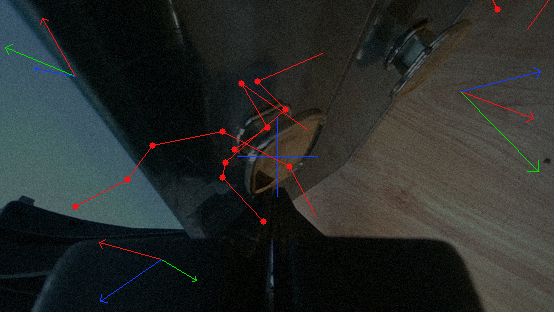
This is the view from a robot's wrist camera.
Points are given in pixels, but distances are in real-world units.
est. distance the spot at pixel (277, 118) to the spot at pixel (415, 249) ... 0.07 m.
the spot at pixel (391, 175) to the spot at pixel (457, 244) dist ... 0.07 m.
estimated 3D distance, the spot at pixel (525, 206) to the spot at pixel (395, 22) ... 0.13 m.
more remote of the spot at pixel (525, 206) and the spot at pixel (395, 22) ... The spot at pixel (525, 206).
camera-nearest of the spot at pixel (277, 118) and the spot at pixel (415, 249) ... The spot at pixel (415, 249).
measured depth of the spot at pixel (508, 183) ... 0.16 m.
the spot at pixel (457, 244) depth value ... 0.21 m.
